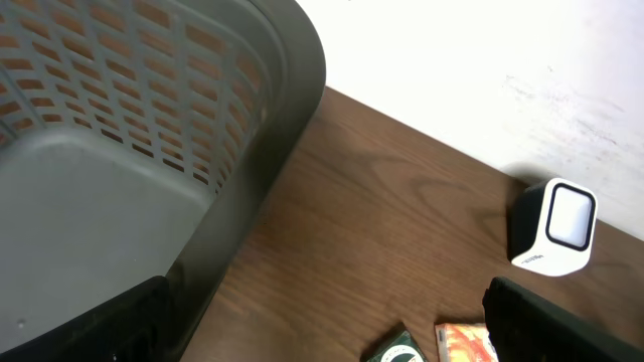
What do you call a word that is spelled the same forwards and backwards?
A palindrome
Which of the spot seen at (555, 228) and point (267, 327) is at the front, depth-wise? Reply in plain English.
It looks like point (267, 327) is nearer.
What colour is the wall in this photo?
The wall is white.
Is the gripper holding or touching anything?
No, it doesn't appear to be holding or touching anything.
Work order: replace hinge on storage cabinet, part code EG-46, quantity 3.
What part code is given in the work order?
EG-46
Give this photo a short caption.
A grey plastic basket and a few small items on a wooden surface beside a wall.
